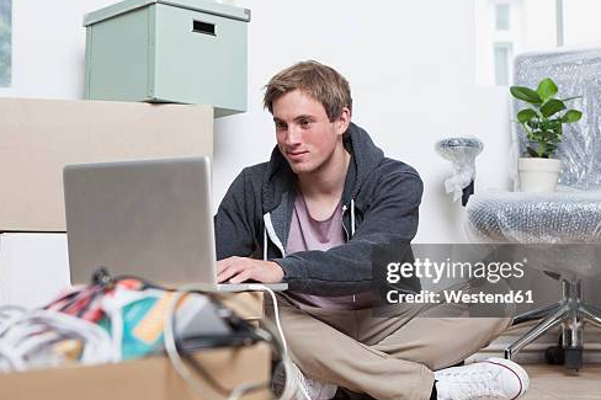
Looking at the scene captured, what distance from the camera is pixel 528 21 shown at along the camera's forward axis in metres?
3.79

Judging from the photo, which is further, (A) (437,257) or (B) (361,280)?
(A) (437,257)

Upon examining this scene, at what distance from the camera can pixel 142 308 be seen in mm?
878

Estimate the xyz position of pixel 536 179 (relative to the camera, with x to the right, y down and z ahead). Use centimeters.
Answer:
(70, -6, 287)

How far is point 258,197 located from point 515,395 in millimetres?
724

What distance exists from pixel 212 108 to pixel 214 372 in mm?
1639

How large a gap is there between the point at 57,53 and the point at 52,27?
8 centimetres

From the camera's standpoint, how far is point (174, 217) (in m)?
1.21

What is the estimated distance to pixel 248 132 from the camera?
305cm

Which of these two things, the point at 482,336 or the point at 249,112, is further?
the point at 249,112

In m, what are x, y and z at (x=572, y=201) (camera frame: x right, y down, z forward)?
(0.73, 0.00, 2.62)

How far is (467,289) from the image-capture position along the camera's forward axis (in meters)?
2.52

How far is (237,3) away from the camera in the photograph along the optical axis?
3067 mm

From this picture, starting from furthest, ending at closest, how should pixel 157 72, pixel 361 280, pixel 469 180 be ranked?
pixel 469 180 > pixel 157 72 > pixel 361 280

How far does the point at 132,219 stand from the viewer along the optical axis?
1246 millimetres

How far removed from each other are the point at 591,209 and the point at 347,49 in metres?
0.95

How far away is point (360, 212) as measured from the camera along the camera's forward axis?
86.0 inches

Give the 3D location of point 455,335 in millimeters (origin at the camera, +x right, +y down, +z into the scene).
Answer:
(349, 306, 2189)

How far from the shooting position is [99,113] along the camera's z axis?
232 centimetres

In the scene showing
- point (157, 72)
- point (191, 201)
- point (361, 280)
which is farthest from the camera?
point (157, 72)

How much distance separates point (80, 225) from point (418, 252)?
1843 mm

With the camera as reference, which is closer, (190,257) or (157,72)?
(190,257)

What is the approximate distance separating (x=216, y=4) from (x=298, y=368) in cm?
106
